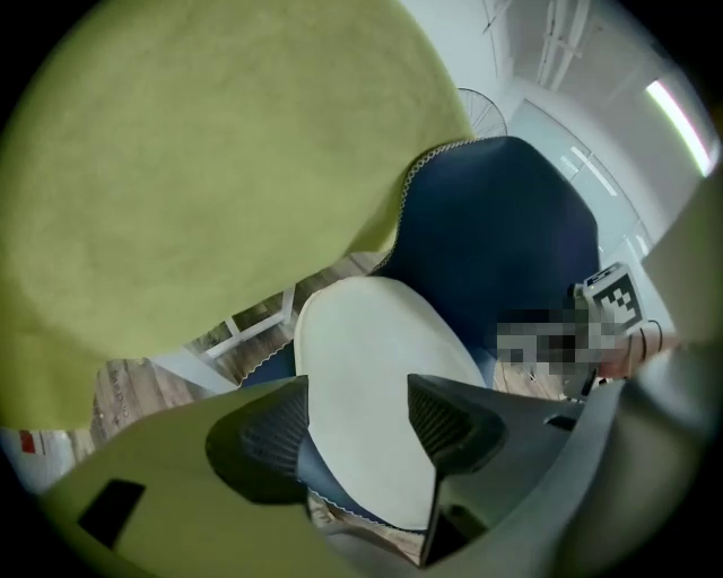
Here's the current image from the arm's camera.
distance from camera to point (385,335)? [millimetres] 246 mm
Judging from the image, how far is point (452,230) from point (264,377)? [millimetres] 359 mm
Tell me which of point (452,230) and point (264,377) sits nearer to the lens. Point (264,377)
